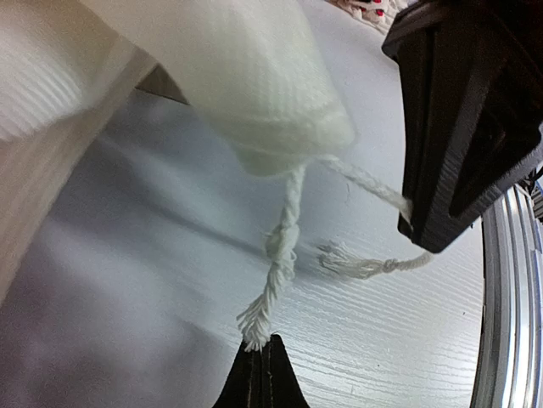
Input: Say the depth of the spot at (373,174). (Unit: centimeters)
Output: 20.7 centimeters
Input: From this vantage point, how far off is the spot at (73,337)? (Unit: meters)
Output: 0.108 meters
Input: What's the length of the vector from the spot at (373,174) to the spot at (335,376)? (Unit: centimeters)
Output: 14.3 centimeters
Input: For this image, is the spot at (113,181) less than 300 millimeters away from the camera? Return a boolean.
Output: true
